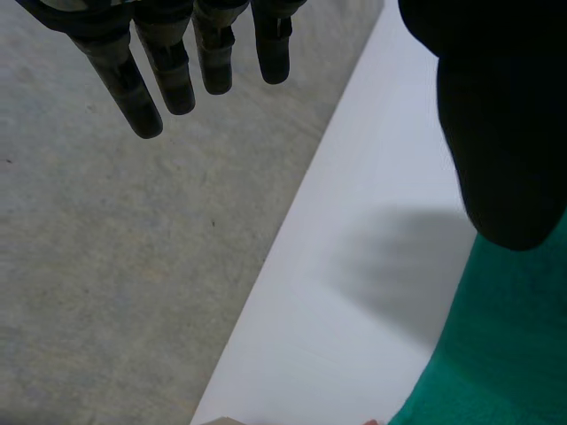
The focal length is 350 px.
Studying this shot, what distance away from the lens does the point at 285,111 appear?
561mm

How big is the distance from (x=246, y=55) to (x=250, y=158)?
0.520 feet

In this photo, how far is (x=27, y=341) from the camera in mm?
467

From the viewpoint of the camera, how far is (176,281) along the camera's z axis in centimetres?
52.3

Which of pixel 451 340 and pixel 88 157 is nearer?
pixel 451 340

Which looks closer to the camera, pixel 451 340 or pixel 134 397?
pixel 451 340

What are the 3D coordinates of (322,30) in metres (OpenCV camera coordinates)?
(0.062, -0.306, 0.572)

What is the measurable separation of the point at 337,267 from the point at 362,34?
0.450 m

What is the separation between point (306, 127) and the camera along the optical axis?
0.573 meters

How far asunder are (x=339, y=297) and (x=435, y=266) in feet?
0.348

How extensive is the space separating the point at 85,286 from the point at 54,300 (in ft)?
0.138

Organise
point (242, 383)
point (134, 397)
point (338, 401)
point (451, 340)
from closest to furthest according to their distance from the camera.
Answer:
1. point (451, 340)
2. point (338, 401)
3. point (242, 383)
4. point (134, 397)

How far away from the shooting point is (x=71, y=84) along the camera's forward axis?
1.527ft

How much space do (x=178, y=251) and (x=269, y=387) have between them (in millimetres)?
250

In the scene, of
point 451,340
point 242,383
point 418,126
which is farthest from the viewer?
point 242,383

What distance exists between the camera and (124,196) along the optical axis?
494 mm

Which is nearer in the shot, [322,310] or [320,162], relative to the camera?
[322,310]

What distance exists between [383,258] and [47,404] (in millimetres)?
507

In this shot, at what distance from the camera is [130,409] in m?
0.512

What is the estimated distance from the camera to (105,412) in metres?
0.502

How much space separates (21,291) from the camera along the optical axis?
46.1 centimetres

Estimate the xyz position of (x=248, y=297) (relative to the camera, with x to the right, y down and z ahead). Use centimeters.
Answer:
(-5.7, 13.1, 55.7)

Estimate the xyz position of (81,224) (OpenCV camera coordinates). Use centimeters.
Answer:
(-28.2, 1.2, 47.8)
